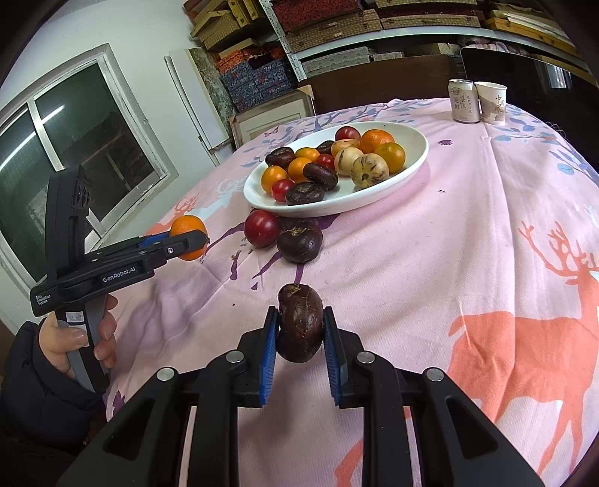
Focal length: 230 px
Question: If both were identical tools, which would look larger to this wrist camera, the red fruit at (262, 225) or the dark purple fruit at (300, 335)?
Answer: the dark purple fruit

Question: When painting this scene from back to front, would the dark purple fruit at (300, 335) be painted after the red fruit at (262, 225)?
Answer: yes

